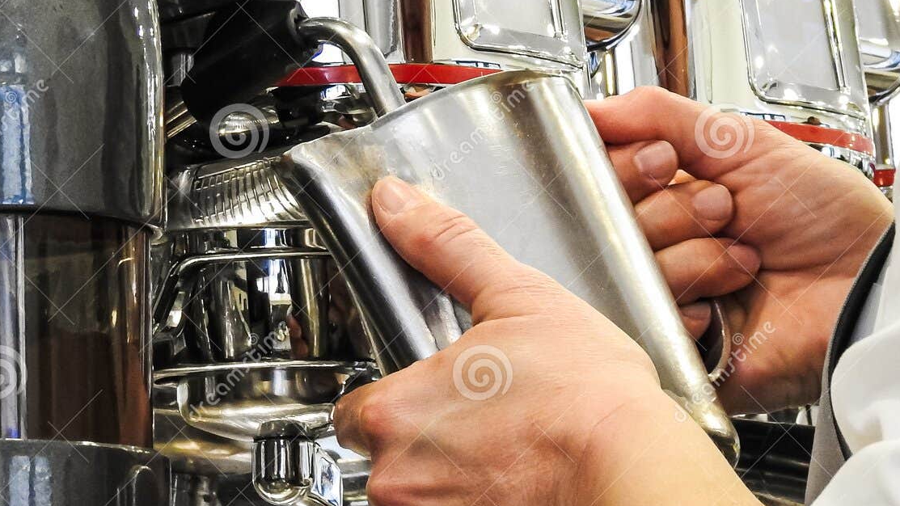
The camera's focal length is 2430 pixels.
Question: Given the metal cup and pixel (768, 210), return the one closer to the camera.
Answer: The metal cup

Question: Given pixel (563, 141) and pixel (794, 327), return the one closer to the camera.
Answer: Pixel (563, 141)

Question: Camera distance of pixel (629, 390)? [millimetres] A rough figure will do.
Answer: About 645 millimetres

